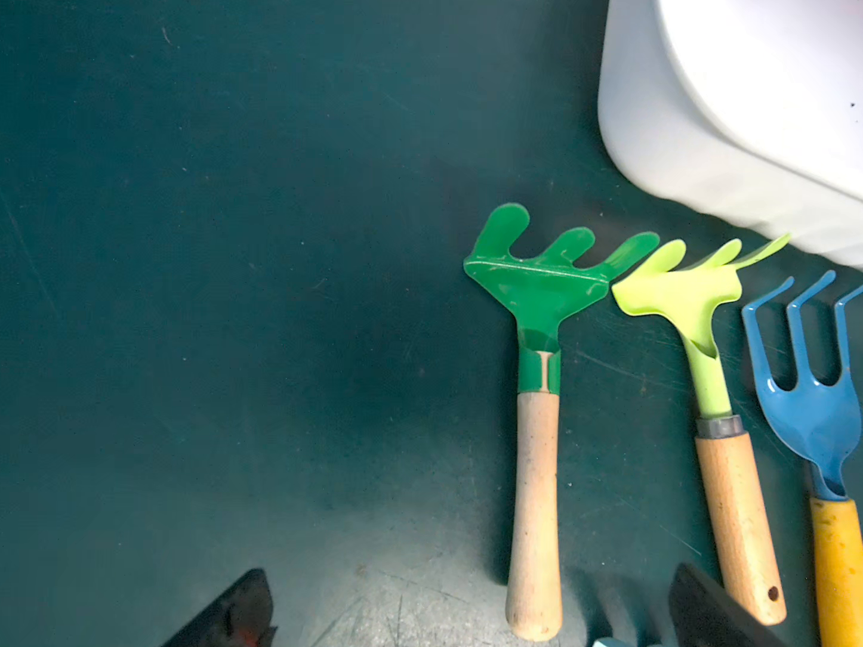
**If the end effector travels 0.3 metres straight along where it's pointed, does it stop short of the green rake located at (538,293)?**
No

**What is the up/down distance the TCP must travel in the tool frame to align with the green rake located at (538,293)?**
Up: 0.020 metres

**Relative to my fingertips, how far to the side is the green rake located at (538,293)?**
Right: 0.030 metres

